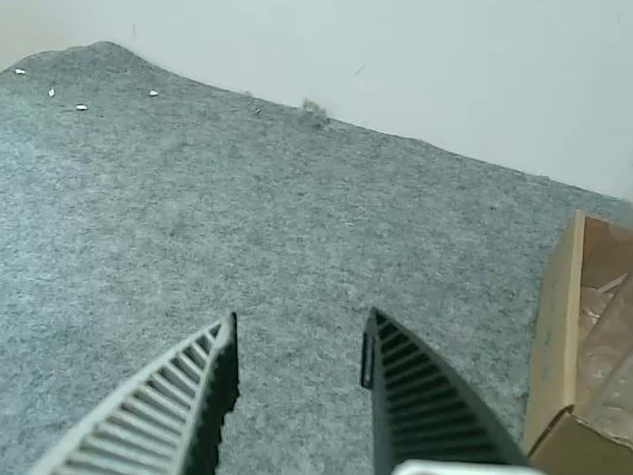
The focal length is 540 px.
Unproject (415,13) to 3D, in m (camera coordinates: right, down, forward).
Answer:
(0.082, -0.186, 0.453)

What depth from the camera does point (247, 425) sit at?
26.4 cm

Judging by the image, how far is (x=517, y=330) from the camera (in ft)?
1.109

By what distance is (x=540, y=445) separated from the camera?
245mm

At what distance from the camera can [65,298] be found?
12.59 inches

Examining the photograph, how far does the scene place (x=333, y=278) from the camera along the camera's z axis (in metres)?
0.354

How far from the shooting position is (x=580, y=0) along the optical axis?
0.402 m

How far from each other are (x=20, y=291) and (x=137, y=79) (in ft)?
0.985

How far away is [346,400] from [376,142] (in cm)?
27.4

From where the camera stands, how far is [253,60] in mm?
540

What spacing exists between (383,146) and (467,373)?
242 millimetres

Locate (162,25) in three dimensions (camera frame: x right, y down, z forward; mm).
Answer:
(-162, -222, 561)

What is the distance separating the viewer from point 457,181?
0.458 meters

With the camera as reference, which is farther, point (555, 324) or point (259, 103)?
point (259, 103)

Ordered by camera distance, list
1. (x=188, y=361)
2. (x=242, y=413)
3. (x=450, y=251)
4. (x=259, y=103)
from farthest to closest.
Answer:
(x=259, y=103) → (x=450, y=251) → (x=242, y=413) → (x=188, y=361)

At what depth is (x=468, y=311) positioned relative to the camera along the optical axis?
34.5 cm

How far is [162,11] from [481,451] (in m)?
0.566

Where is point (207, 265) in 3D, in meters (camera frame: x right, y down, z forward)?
(-0.072, 0.018, 0.352)

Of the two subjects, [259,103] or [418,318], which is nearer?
[418,318]

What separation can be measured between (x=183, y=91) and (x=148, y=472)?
1.652 ft

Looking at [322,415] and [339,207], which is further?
[339,207]

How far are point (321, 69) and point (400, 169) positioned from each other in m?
0.133

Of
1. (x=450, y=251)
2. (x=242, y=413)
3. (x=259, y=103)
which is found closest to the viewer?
(x=242, y=413)
